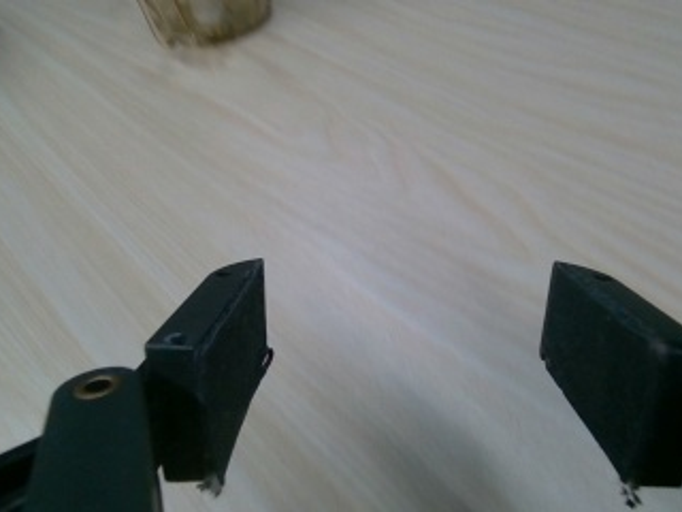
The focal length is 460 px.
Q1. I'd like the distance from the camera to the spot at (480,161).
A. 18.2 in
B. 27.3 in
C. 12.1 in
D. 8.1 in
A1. D. 8.1 in

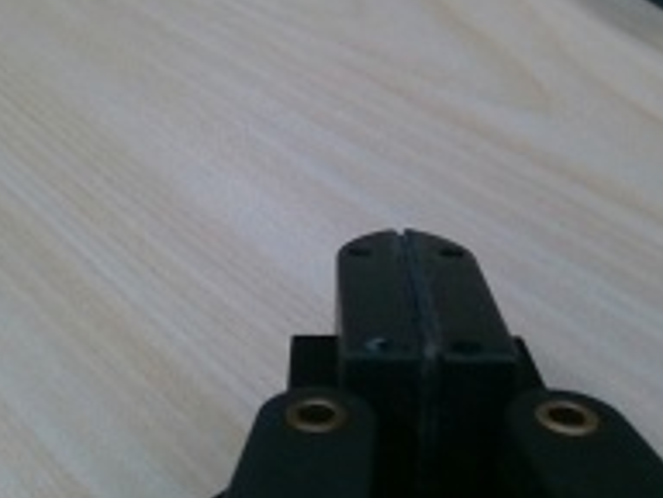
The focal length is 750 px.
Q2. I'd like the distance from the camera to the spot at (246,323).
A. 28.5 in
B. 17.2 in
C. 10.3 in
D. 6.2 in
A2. D. 6.2 in

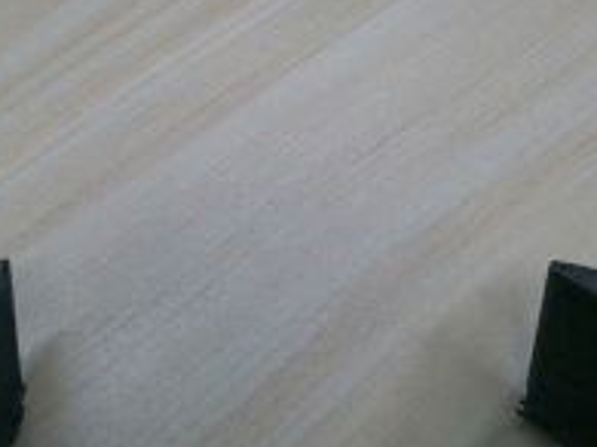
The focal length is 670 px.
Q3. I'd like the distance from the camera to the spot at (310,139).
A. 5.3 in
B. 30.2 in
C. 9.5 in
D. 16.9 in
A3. A. 5.3 in

